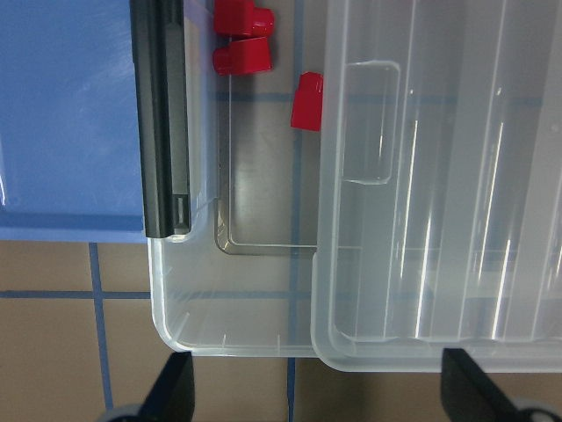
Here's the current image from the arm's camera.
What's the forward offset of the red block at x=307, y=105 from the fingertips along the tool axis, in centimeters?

Something like 27 cm.

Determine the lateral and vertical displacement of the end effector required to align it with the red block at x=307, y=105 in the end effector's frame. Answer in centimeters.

Move 1 cm to the right and 14 cm up.

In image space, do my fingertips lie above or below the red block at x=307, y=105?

The fingertips appear below the red block at x=307, y=105 in the photo.

